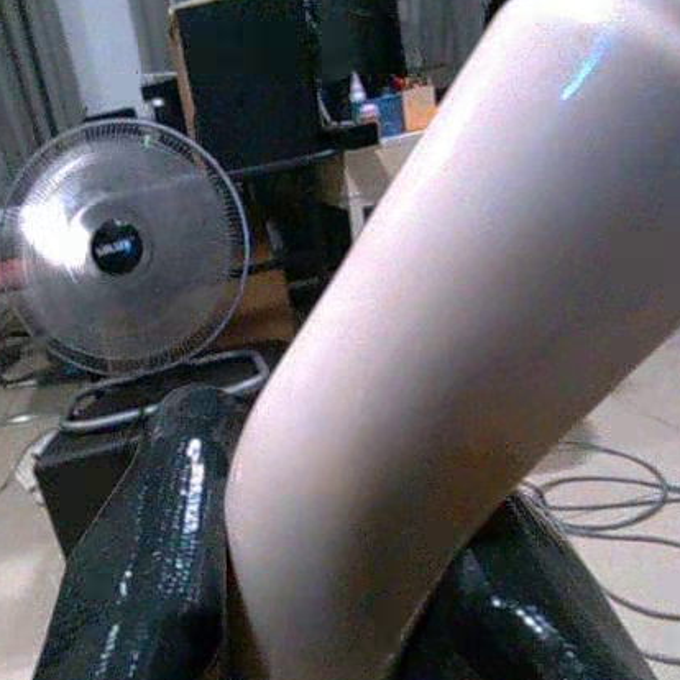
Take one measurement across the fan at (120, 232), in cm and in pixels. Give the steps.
Physical size ≈ 42.3 cm
Opposite edges: (92, 124), (157, 372)
Apparent size = √((157 - 92)² + (372 - 124)²) = 256 px
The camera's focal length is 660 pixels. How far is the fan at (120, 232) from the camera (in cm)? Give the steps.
Distance = focal length · physical size / apparent size = 660 · 42.3 / 256 = 109.1 cm
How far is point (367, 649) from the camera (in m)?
0.064
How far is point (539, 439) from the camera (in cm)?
5.9
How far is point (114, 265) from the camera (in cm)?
108.0
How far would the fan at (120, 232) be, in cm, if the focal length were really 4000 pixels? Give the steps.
Distance = focal length · physical size / apparent size = 4000 · 42.3 / 256 = 660.9 cm
